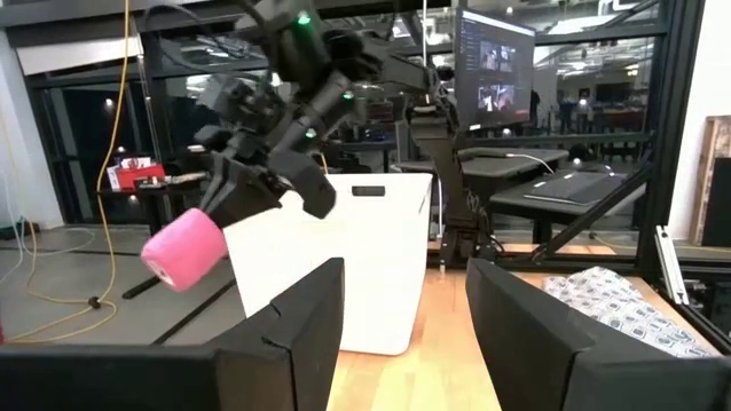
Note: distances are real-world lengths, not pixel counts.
The segment joining point <691, 226> and point <504, 179> has a length of 358.9 centimetres.
Seen from the camera, point <401, 361> lies at a depth of 53.2 centimetres.
Point <502, 341> and point <266, 336> differ in depth, and the closer of them is point <266, 336>.
From the viewpoint of this photo, point <328, 306> is 8.0 centimetres away.
The vector from point <502, 341> to point <401, 361> has a length of 49.0 centimetres.
